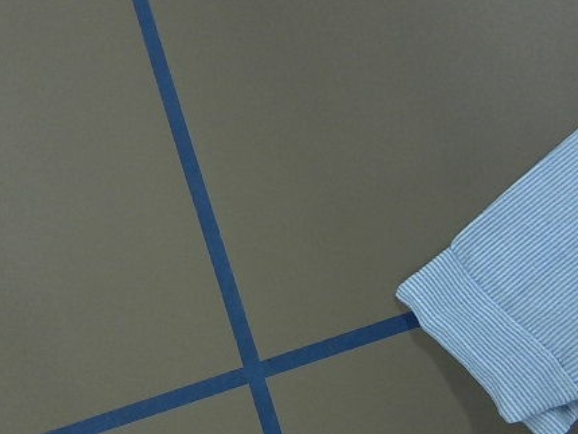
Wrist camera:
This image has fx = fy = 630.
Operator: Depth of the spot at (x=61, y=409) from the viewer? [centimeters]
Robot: It's roughly 36.2 centimeters from the lens.
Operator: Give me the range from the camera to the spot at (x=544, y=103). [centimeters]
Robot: The depth is 38.1 centimeters.
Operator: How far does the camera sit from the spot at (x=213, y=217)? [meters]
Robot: 0.380 meters, roughly.
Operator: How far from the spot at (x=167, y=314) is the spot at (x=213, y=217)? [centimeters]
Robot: Somewhere around 6.4 centimeters.
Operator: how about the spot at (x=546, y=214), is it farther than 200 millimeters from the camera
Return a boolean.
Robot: true
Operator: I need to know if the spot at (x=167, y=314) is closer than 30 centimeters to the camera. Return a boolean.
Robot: false
